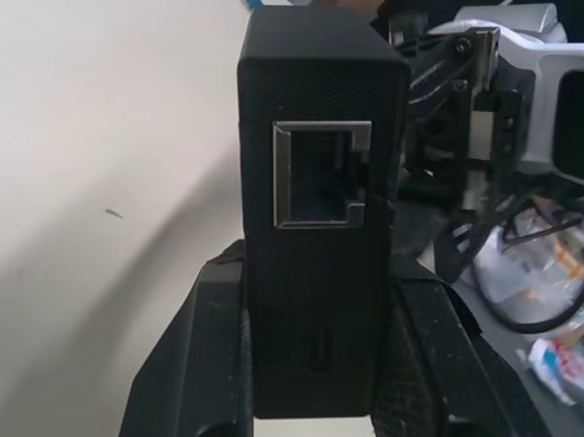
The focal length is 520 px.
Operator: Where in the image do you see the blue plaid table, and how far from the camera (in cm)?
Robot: The camera can't see the blue plaid table from here.
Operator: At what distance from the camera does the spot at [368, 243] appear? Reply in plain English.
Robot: Depth: 7.4 cm.
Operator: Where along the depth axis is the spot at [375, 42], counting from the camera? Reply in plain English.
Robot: Depth: 7.6 cm.
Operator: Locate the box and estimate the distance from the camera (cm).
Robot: [320, 294], 7.6 cm
